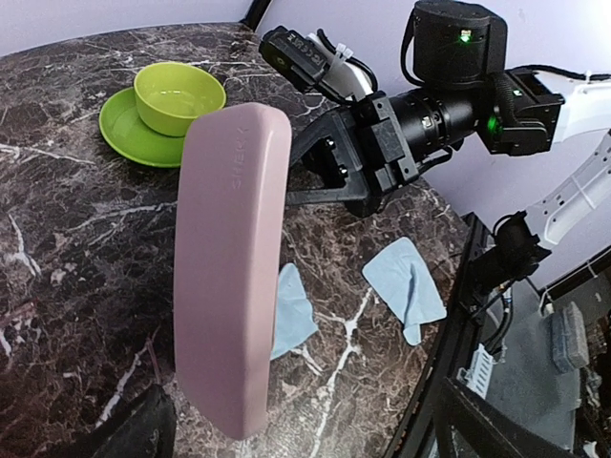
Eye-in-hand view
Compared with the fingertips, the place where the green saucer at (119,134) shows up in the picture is higher.
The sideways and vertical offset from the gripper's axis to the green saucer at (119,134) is 20.3 centimetres to the left and 5.6 centimetres up.
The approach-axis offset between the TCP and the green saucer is 27.3 centimetres.
